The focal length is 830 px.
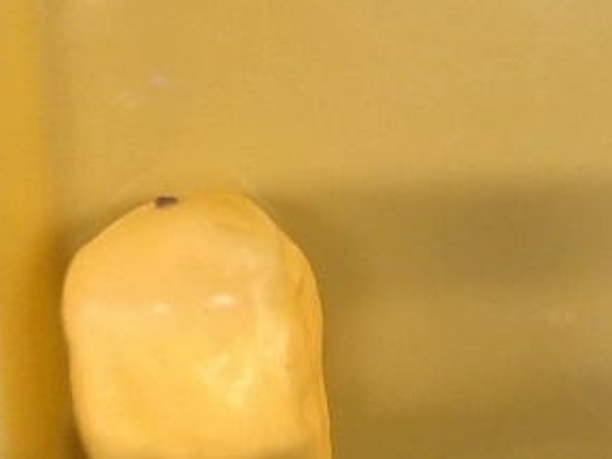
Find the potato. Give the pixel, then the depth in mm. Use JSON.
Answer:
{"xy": [202, 368], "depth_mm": 173}

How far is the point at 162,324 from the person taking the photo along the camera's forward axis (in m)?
0.17

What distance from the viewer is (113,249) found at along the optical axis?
0.18 m

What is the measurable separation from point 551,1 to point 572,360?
10.2 cm

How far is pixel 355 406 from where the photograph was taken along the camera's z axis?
0.23 metres

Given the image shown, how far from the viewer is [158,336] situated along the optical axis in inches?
6.74

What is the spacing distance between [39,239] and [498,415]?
0.452 feet

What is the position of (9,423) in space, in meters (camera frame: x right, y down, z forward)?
(-0.072, 0.047, 0.196)

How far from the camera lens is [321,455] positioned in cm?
19.2

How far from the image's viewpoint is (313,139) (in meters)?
0.22

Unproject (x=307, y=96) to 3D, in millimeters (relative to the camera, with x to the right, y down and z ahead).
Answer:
(0, -34, 214)

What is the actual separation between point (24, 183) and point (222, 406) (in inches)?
2.87

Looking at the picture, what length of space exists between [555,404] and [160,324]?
0.13m

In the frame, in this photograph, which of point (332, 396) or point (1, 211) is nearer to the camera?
point (1, 211)

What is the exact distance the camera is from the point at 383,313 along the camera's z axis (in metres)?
0.23

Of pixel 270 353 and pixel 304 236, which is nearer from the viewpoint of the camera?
pixel 270 353

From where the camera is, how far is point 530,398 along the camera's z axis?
0.24m

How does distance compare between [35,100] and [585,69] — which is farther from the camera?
[585,69]
